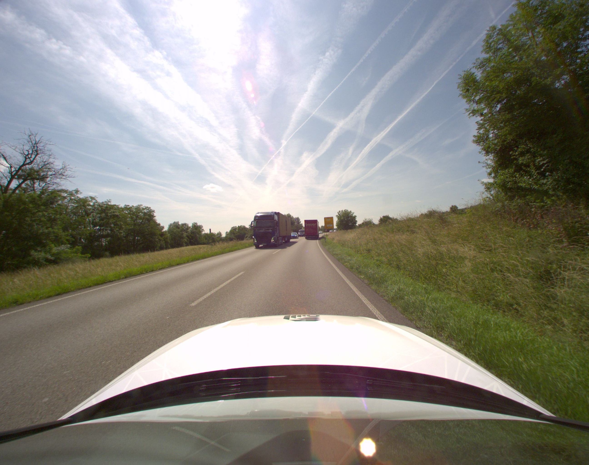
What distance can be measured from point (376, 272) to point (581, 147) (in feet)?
20.3

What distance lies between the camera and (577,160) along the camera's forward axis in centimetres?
595

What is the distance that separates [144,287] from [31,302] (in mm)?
2284

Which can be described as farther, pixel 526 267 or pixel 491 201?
pixel 491 201

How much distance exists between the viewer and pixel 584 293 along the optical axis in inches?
139

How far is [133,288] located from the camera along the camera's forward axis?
261 inches

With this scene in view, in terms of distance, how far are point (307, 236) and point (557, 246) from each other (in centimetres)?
3879

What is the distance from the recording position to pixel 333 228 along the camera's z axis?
201 ft

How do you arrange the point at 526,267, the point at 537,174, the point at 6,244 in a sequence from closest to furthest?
the point at 526,267
the point at 537,174
the point at 6,244

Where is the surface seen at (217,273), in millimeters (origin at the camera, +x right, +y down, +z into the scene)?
(-3225, 1638, 8733)

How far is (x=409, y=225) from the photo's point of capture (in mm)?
13201

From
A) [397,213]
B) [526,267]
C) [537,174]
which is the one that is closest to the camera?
[526,267]

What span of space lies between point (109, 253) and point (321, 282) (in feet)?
242

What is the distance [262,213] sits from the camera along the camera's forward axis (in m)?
25.3

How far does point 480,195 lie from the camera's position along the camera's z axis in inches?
409

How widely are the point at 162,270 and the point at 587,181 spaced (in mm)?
14382

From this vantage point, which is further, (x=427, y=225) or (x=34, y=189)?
(x=34, y=189)

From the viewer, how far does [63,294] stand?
598cm

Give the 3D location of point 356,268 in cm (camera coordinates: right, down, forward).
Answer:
(223, 142, 846)

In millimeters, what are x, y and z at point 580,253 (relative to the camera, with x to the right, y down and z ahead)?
(5512, 428, 4316)

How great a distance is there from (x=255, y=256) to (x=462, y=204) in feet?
37.9

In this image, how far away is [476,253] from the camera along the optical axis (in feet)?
19.2
